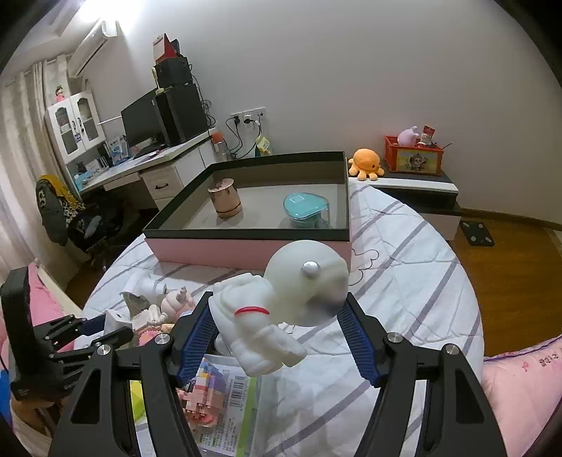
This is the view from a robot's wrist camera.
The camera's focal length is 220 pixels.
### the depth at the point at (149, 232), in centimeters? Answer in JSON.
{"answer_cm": 26.9}

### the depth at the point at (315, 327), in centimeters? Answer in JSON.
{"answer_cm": 18.1}

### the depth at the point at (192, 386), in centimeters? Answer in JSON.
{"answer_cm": 10.8}

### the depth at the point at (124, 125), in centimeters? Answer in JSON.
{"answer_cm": 127.9}

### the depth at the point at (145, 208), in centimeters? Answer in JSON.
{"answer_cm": 216.0}

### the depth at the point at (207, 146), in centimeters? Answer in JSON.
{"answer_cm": 124.5}

